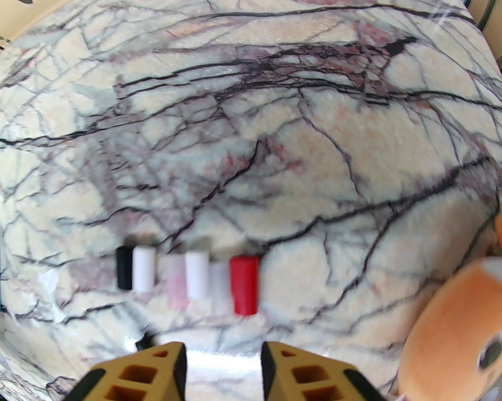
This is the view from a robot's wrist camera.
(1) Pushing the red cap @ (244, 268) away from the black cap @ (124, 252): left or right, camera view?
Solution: right
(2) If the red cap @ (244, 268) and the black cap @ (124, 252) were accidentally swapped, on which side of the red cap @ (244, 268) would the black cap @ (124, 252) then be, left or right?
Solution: right
